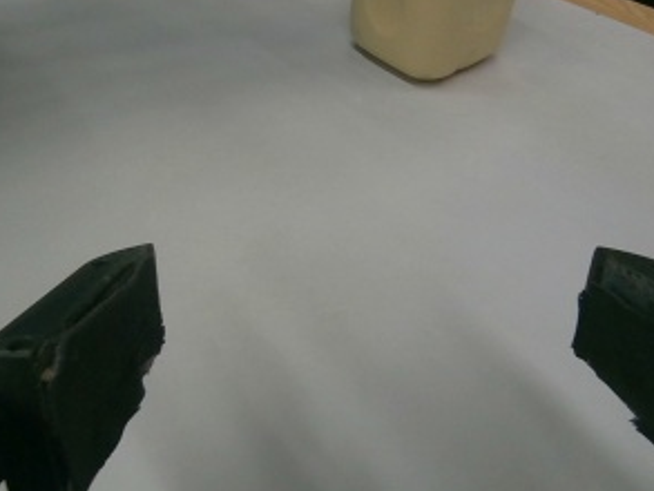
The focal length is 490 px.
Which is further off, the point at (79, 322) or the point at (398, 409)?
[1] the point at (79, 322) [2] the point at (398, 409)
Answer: [2]
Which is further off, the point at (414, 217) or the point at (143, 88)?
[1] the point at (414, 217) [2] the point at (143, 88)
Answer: [2]
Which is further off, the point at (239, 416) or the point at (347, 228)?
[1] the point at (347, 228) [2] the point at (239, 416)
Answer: [1]
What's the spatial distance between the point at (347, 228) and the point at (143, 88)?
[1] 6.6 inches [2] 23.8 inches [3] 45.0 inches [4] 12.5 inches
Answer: [1]
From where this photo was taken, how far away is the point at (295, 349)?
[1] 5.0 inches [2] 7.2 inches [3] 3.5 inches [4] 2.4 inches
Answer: [2]
